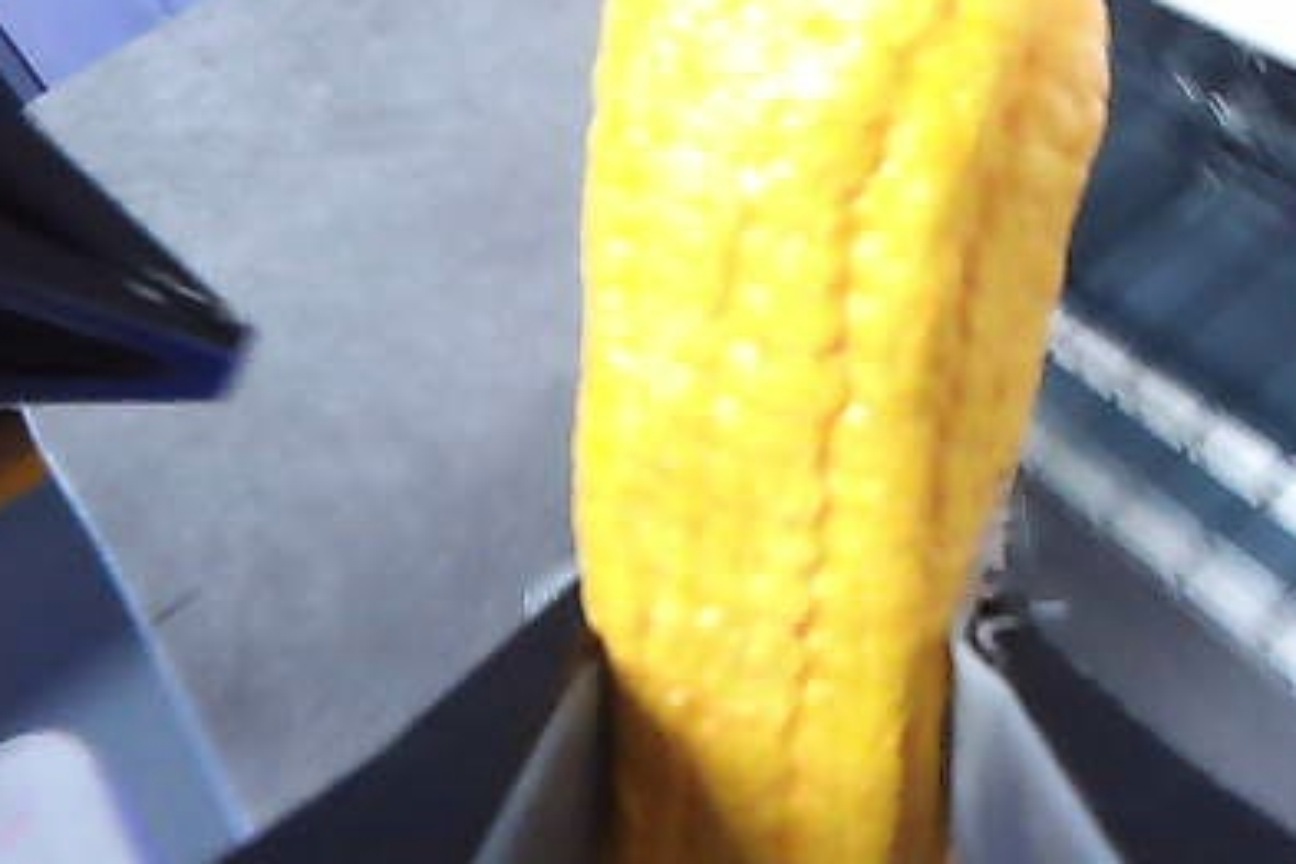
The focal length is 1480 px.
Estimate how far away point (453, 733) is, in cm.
9.9
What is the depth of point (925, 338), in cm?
10.2
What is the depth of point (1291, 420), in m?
0.435
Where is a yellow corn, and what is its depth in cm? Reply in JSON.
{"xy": [822, 338], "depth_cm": 10.1}
